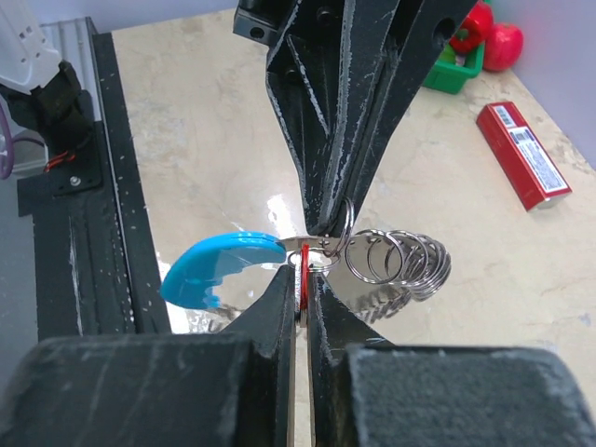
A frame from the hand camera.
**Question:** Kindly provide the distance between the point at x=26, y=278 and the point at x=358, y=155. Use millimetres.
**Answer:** About 521 millimetres.

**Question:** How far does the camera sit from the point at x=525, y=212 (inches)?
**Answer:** About 22.0 inches.

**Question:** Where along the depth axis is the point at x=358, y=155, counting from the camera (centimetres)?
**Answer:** About 13.1 centimetres.

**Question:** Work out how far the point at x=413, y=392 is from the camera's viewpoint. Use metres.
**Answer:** About 0.031 metres.

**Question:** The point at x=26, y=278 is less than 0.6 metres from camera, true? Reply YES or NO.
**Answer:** YES.

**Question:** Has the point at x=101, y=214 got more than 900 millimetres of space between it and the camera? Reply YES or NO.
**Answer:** NO.

